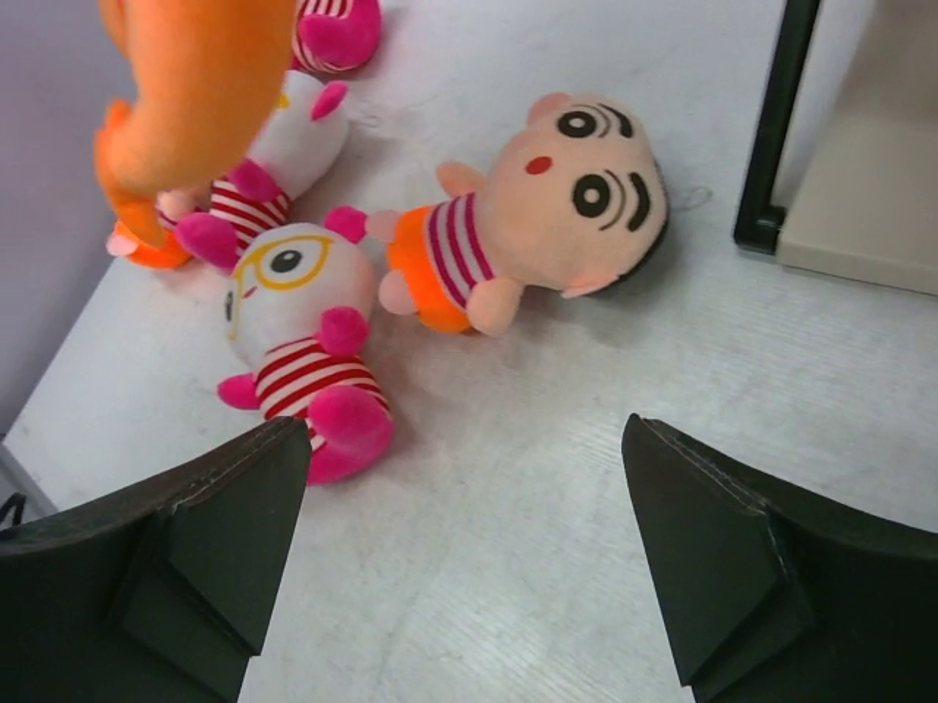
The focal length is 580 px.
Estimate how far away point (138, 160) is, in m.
0.219
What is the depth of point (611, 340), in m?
0.348
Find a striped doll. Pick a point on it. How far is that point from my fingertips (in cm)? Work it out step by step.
Where the fingertips would meet: at (454, 422), depth ≈ 14.9 cm
Striped doll: at (301, 289), depth ≈ 37.3 cm
Forward = object depth - fingertip depth = 37.3 - 14.9 = 22.4 cm
Right of the fingertips ≈ -10.4 cm
Down from the fingertips ≈ -5.8 cm
Total distance = √(forward² + right² + down²) = √(22.4² + (-10.4)² + (-5.8)²) = 25.4 cm
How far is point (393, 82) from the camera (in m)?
0.534
